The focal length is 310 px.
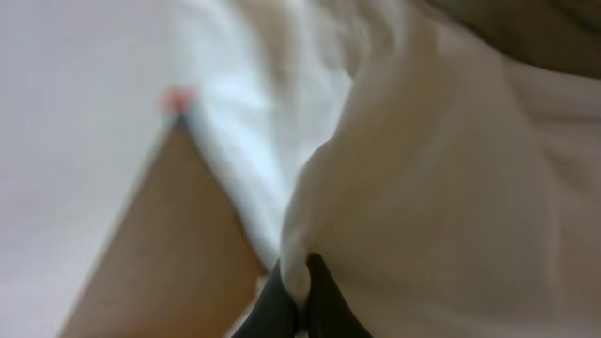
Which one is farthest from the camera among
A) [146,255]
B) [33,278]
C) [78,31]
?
[33,278]

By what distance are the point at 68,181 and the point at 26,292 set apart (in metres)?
0.400

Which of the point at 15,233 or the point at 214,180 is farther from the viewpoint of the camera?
the point at 15,233

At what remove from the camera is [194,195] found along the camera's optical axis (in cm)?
37.9

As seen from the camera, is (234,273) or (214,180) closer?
(234,273)

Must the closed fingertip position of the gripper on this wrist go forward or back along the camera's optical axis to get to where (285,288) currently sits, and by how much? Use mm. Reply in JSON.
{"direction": "back", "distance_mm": 23}

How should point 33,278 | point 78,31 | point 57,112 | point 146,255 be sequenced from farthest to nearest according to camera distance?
point 33,278, point 146,255, point 57,112, point 78,31

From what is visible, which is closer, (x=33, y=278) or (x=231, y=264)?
(x=231, y=264)

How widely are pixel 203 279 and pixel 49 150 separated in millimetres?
271

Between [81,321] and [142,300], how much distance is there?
453 mm

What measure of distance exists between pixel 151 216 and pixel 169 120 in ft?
0.510

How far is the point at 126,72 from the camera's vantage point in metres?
0.358

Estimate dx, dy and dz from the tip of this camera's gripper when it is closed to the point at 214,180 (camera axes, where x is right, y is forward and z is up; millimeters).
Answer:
(-94, 253, 20)

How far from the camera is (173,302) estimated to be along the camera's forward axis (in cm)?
40.4

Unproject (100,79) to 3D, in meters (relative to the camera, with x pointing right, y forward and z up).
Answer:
(-0.230, 0.352, 0.103)

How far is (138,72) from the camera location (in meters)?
0.365

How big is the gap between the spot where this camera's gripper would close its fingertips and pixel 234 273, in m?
0.236

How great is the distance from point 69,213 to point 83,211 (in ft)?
0.061

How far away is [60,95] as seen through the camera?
34.7cm

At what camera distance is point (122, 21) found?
1.026 ft

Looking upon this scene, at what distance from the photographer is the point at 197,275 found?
363 mm

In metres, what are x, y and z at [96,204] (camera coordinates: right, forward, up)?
(-0.345, 0.518, -0.063)

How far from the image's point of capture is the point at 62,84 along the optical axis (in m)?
0.339

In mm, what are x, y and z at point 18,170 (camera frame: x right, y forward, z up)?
(-374, 404, -4)

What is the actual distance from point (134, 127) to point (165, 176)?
0.080m

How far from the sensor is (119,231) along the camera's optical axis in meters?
0.589

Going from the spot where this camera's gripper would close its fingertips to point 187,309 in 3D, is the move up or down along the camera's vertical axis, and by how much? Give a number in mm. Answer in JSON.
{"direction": "down", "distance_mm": 141}
